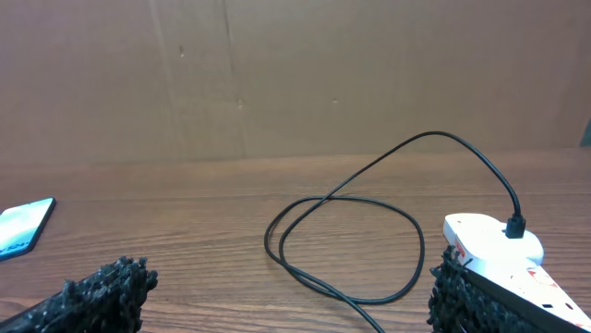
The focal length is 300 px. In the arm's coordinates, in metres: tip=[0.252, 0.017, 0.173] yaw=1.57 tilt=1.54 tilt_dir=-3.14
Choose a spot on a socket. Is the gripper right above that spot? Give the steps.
Socket: at (503, 255)
Where the gripper would land: below the picture
Error right in the picture: about 0.181 m
Error up in the picture: about 0.138 m
Picture right, in the arm's axes = (cos(yaw), sin(yaw)) = (cos(1.57), sin(1.57)) = (0.001, 1.000)
Picture up, in the arm's axes = (-sin(yaw), cos(yaw)) = (-1.000, 0.001)
Move = error right * picture right + error up * picture up = 0.181 * (0.001, 1.000) + 0.138 * (-1.000, 0.001) = (-0.138, 0.181) m
Target = tip + move = (0.252, 0.017) + (-0.138, 0.181) = (0.114, 0.198) m
Distance to move = sqrt((-0.138)^2 + 0.181^2) = 0.228 m
Lined up (within 0.02 m)? 0.228 >= 0.02, so no
